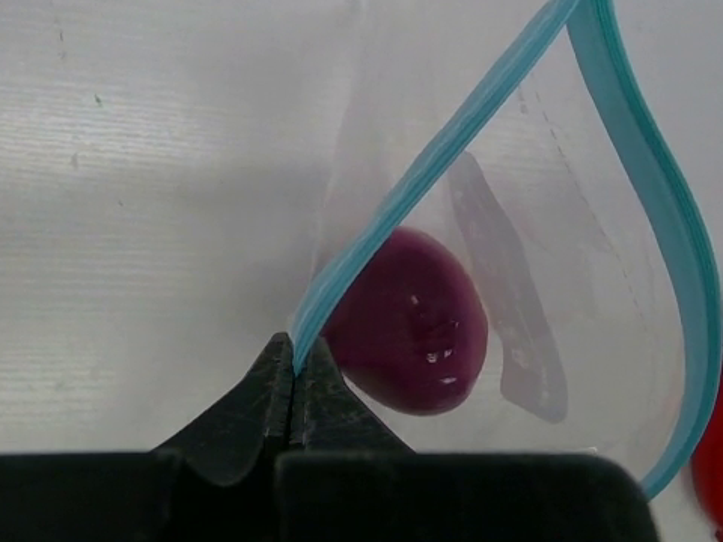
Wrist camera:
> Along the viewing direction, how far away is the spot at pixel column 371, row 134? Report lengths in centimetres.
27.7 centimetres
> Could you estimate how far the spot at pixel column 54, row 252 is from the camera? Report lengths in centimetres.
25.2 centimetres
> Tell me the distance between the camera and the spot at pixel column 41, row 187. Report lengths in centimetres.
24.6 centimetres
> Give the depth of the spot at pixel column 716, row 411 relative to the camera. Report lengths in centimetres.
33.0 centimetres
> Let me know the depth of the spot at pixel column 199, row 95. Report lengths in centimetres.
25.7 centimetres
